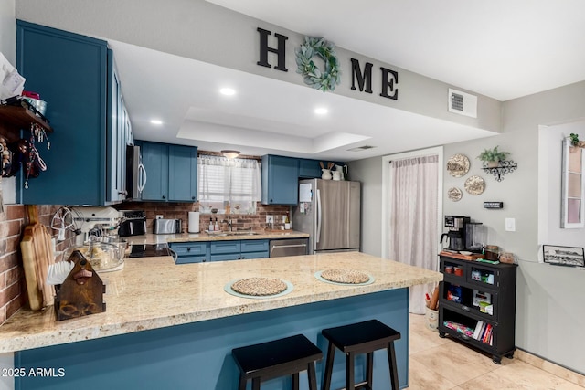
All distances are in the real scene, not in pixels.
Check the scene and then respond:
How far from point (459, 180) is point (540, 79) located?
49.5 inches

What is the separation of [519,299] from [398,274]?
1.82 meters

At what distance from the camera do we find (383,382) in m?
2.10

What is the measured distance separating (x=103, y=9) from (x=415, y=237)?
4002 millimetres

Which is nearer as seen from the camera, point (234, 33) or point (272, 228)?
point (234, 33)

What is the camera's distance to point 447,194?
11.6 feet

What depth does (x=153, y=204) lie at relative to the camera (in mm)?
4121

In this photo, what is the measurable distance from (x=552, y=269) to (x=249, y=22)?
3.34 metres

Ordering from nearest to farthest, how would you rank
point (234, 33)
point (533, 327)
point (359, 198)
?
1. point (234, 33)
2. point (533, 327)
3. point (359, 198)

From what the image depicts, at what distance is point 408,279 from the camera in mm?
1892

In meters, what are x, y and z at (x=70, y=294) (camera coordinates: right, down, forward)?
(-0.92, 0.42, 1.19)

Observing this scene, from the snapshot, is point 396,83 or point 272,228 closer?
point 396,83

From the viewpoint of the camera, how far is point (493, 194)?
10.2 ft

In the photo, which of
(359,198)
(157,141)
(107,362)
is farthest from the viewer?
(359,198)

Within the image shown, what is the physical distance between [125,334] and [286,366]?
77 centimetres

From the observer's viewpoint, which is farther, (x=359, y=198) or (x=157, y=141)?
(x=359, y=198)

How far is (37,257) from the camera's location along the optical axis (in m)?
1.28

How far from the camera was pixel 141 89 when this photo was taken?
6.59 ft

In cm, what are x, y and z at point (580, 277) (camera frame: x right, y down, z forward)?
(254, 72, 252)

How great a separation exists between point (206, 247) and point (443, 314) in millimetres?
3025

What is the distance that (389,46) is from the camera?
1986 millimetres

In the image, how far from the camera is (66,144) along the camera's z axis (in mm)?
1334

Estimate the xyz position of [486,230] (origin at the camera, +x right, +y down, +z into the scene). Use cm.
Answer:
(214, 39, 315)
